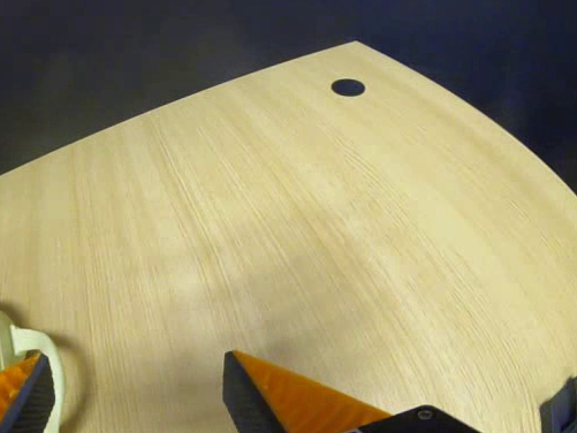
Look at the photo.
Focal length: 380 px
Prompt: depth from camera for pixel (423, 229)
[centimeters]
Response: 36.5 centimeters

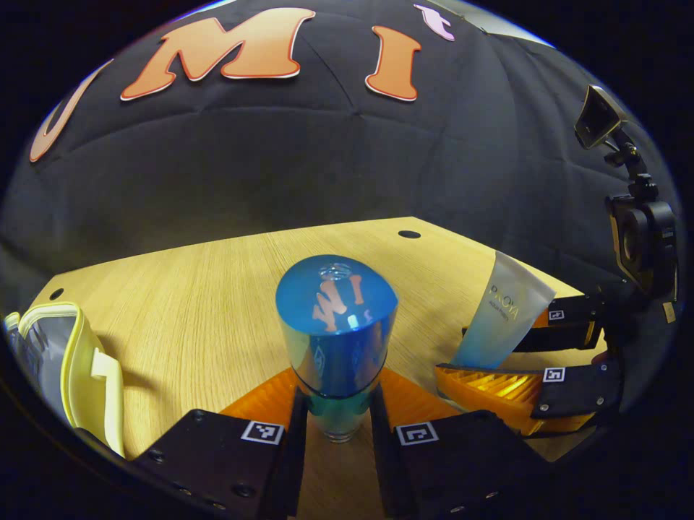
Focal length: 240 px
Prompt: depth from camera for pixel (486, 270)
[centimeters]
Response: 38.8 centimeters

